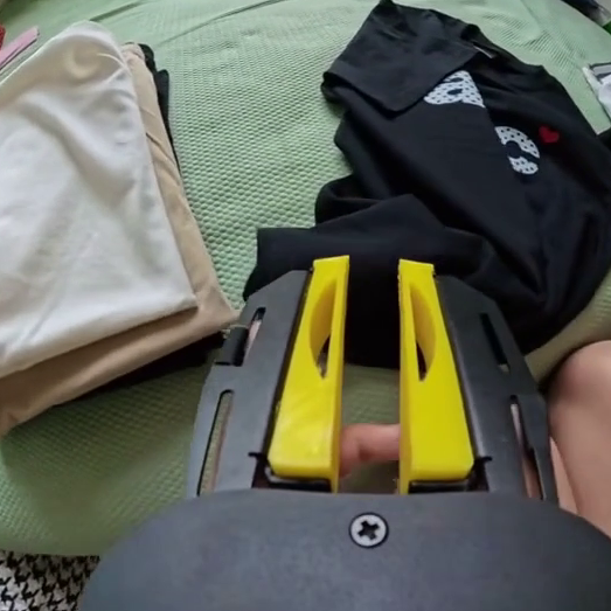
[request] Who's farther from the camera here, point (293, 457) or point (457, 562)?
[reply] point (293, 457)
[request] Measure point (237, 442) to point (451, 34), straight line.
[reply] 57.5 centimeters
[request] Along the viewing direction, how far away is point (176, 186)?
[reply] 24.6 centimeters
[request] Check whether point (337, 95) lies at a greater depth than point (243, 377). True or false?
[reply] true
